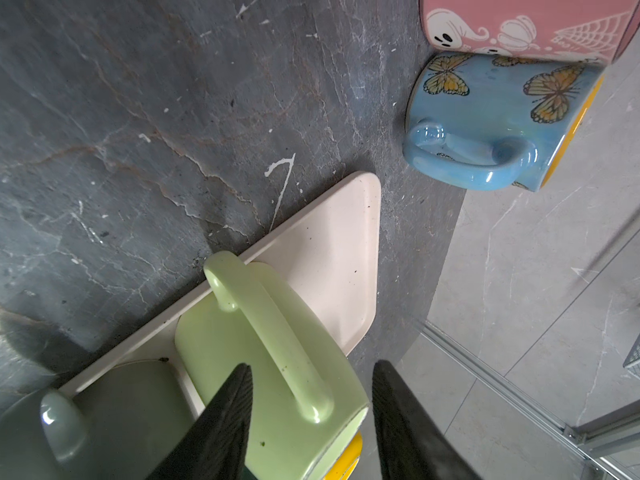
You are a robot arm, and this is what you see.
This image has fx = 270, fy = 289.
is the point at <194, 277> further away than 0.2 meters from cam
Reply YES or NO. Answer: NO
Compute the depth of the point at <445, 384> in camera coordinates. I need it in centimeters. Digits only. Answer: 81.8
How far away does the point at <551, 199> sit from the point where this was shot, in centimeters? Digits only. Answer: 44.7
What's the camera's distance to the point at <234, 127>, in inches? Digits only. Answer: 5.4
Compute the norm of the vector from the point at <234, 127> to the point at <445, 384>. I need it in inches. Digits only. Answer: 36.0
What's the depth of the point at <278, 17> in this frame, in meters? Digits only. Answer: 0.128
